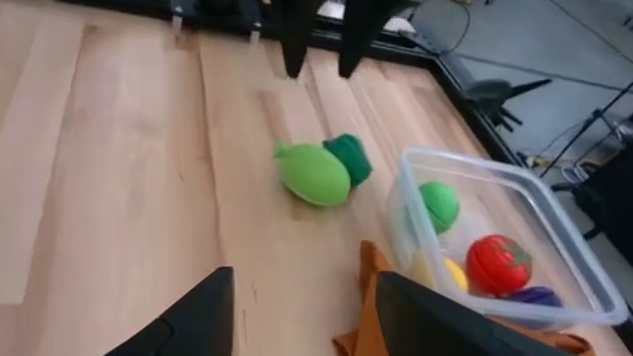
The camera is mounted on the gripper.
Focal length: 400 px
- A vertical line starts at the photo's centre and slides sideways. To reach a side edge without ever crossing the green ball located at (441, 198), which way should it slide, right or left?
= left
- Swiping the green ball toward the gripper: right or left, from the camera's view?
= left
